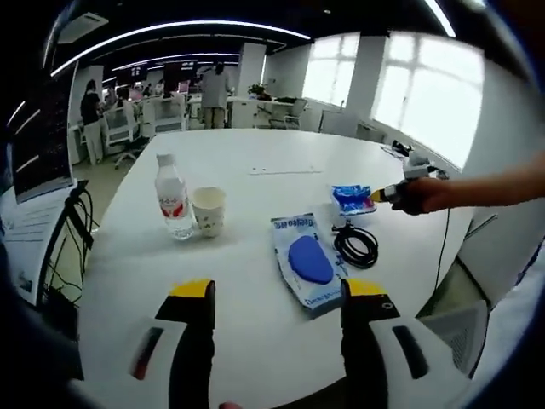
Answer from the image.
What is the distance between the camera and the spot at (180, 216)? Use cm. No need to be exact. 28
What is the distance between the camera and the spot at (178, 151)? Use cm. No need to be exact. 66
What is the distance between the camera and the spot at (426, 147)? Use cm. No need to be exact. 171
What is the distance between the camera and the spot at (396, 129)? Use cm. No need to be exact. 211
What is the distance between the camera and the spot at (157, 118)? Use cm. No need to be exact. 174
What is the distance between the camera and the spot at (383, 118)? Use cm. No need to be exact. 230
